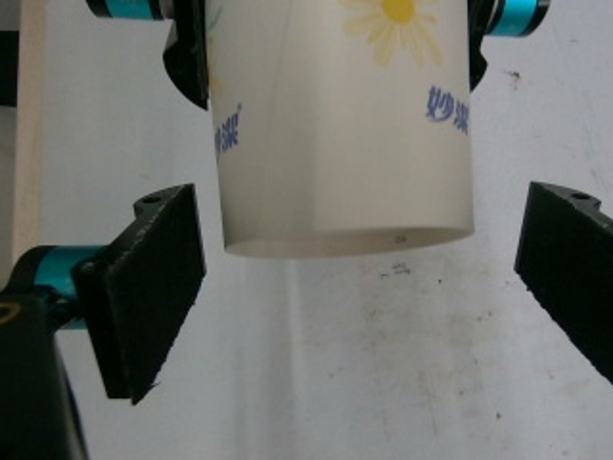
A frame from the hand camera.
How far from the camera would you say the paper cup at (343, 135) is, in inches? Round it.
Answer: 3 in
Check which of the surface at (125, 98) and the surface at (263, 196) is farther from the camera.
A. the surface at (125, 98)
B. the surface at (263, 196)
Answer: A.
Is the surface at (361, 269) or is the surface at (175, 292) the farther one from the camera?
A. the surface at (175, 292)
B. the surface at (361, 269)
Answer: B.
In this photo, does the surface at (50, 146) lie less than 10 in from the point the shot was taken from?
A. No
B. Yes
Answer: B.
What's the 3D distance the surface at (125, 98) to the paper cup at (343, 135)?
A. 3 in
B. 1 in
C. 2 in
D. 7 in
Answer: D.
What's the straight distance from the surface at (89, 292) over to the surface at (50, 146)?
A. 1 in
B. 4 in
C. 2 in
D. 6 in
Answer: D.
